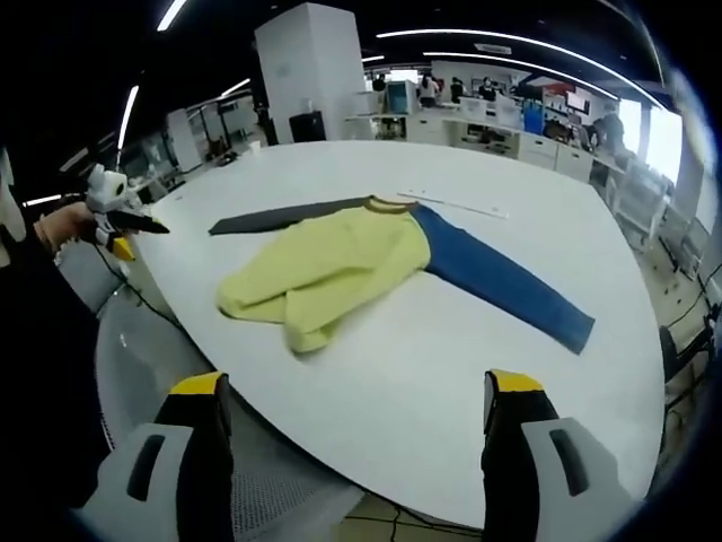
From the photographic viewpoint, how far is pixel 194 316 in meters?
0.37

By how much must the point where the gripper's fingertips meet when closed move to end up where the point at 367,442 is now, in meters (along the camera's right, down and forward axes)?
(0.000, 0.122, 0.077)

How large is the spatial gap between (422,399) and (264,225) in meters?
0.53

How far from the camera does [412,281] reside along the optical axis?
1.213 ft

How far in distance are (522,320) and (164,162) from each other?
22.118 feet

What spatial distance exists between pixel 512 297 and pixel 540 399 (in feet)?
0.96

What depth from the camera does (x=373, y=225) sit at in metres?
0.49

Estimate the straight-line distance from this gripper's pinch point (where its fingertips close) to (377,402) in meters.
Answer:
0.14

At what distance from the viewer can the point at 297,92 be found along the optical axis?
93.50 inches

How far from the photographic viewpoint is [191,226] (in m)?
0.69

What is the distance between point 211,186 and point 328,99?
2191 mm

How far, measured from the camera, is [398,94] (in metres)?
1.93

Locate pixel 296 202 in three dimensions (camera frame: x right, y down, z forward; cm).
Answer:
(-17.1, -19.9, 64.8)

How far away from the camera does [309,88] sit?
89.90 inches

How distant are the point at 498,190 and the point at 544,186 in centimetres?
23.7

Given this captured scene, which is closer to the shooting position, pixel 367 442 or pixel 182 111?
pixel 367 442

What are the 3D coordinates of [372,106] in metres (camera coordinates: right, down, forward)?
(0.191, -1.879, 2.241)

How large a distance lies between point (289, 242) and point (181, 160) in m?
6.43

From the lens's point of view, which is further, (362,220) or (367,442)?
(362,220)

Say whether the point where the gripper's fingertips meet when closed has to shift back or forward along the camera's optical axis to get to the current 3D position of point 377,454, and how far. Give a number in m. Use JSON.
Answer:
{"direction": "forward", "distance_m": 0.065}

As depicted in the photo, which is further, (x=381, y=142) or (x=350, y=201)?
(x=381, y=142)

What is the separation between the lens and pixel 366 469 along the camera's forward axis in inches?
7.14

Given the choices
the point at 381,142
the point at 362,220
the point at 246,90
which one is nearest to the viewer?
the point at 362,220

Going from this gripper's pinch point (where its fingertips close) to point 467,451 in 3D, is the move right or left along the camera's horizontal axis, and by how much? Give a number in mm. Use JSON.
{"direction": "right", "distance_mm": 104}

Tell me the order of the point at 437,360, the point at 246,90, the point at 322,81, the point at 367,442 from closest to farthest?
the point at 367,442 < the point at 437,360 < the point at 322,81 < the point at 246,90

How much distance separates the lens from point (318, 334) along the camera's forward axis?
29.6 cm

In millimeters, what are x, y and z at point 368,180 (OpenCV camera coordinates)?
(38, -286, 703)
